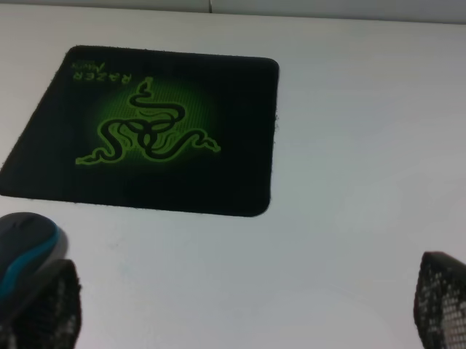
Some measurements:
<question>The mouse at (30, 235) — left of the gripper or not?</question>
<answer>yes</answer>
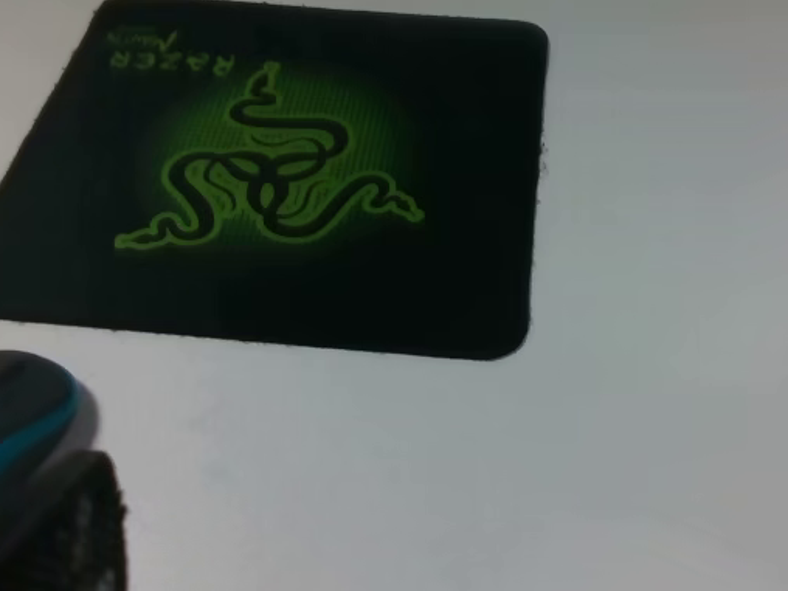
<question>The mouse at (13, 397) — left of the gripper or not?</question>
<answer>yes</answer>
